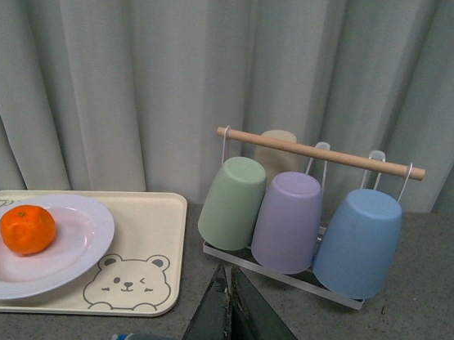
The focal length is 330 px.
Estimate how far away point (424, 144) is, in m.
0.545
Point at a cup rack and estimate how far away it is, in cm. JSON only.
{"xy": [303, 281], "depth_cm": 44.0}
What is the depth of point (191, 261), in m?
0.488
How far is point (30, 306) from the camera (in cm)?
41.1
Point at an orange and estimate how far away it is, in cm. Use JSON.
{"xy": [27, 226], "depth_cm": 46.3}
